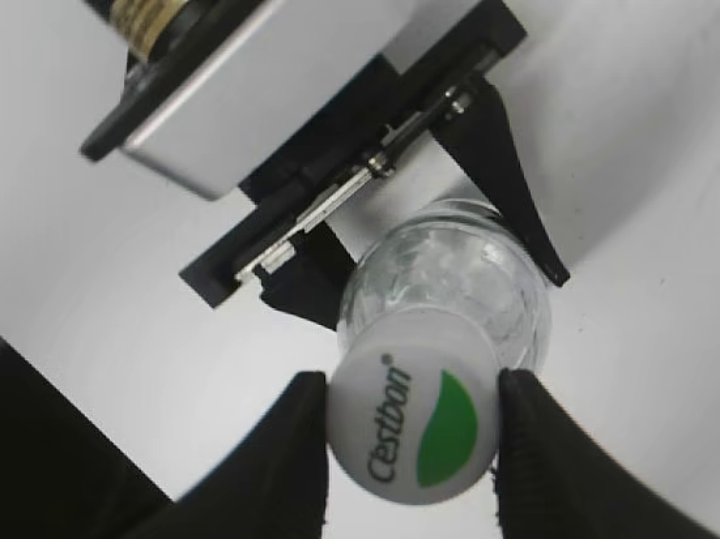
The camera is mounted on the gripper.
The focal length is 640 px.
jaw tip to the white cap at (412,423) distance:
0.021 m
